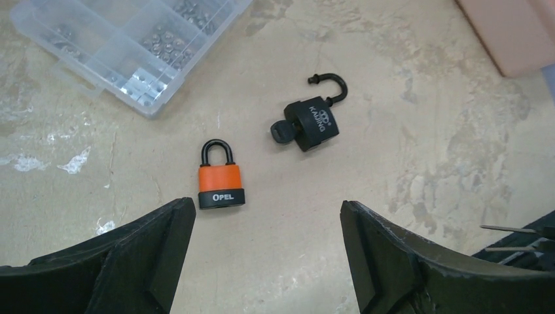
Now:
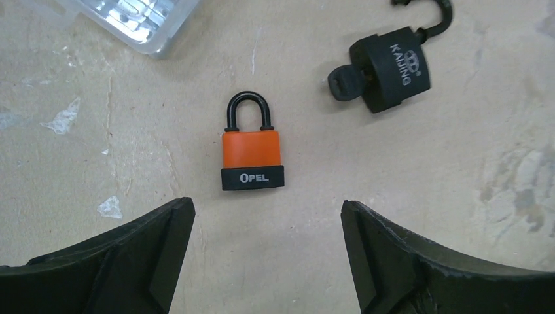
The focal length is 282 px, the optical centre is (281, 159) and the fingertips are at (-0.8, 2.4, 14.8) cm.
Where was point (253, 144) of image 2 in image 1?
[221, 173]
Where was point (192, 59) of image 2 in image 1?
[175, 119]
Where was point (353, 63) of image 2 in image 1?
[286, 119]
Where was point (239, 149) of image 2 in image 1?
[211, 177]
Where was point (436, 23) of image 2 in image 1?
[338, 94]
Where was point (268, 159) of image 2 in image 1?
[232, 184]
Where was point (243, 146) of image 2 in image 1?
[214, 175]
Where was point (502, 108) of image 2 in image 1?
[391, 147]
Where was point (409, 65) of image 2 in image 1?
[322, 118]
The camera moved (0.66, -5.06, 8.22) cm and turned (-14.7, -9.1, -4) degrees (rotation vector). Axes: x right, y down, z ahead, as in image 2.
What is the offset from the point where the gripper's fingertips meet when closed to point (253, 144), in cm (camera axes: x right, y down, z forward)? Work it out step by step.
In image 1: (221, 173)
Lens distortion: small
Without the rotation = (221, 173) rotated by (14.7, 9.1, 4) degrees = (268, 97)
Parallax in y = 97 - 144 = -47 px
Pixels from centre = 97 - 159 = -62 px
Depth = (focal length * move down - pixels from centre * move ahead) / parallax = (282 * (-5.06) - (-62) * 8.22) / (-47) = (-1426.92 - (-509.64)) / (-47) = -917.28 / (-47) = 19.5 cm
Right of the camera = (x - centre x) * depth / focal length = (253 - 281) * 19.5 / 282 = -1.9 cm
Down from the camera = (y - centre y) * depth / focal length = (144 - 159) * 19.5 / 282 = -1.0 cm
From the fingertips = (right, down, depth) - fingertips = (-1.9, -1.0, 19.5) - (-0.8, 2.4, 14.8) = (-1.1, -3.4, 4.7) cm
Would the fingertips close on that exact spot? no
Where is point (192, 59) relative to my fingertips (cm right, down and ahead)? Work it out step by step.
In image 1: (175, 119)
Lens distortion: small
Without the rotation = (175, 119) rotated by (14.7, 9.1, 4) degrees = (224, 38)
Parallax in x = 224 - 192 = 32 px
Pixels from centre = 224 - 281 = -57 px
Depth = (focal length * move right - pixels from centre * move ahead) / parallax = (282 * 0.66 - (-57) * 8.22) / 32 = (186.12 - (-468.54)) / 32 = 654.66 / 32 = 20.5 cm
Right of the camera = (x - centre x) * depth / focal length = (192 - 281) * 20.5 / 282 = -6.5 cm
Down from the camera = (y - centre y) * depth / focal length = (59 - 159) * 20.5 / 282 = -7.3 cm
From the fingertips = (right, down, depth) - fingertips = (-6.5, -7.3, 20.5) - (-0.8, 2.4, 14.8) = (-5.7, -9.7, 5.7) cm
Would the fingertips close on that exact spot? no
